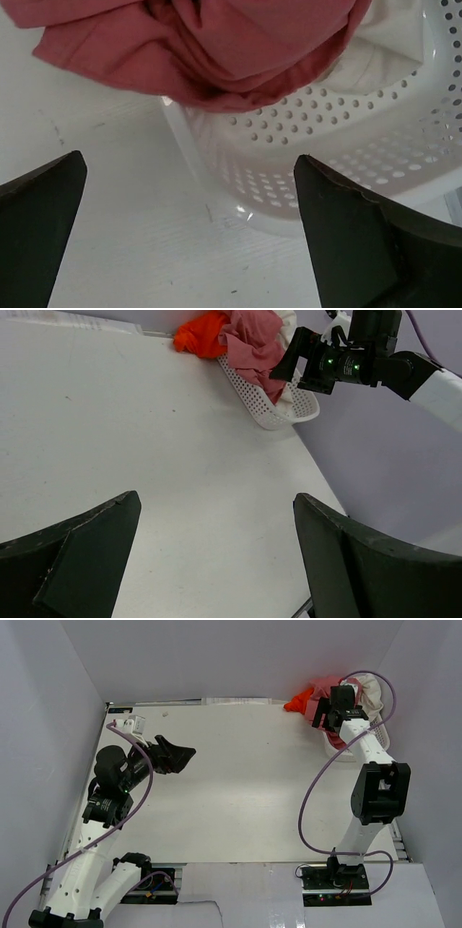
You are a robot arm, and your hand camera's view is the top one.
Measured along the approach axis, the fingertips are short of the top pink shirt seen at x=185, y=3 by 0.093m.
